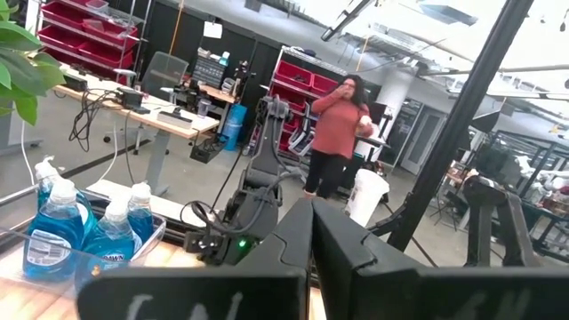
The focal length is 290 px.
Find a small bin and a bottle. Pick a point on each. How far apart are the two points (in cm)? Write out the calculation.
Small bin: at (291, 75), depth ≈ 431.4 cm
Bottle: at (56, 227), depth ≈ 43.4 cm
Difference across the image ≈ 147.1 cm
Depth difference = 431.4 − 43.4 = 388.0 cm
Straight-line distance = √(difference across the image² + depth difference²) = √(147.1² + 388.0²) = 414.9 cm
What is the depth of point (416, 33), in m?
3.908
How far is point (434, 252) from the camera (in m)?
3.476
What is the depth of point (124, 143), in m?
3.229
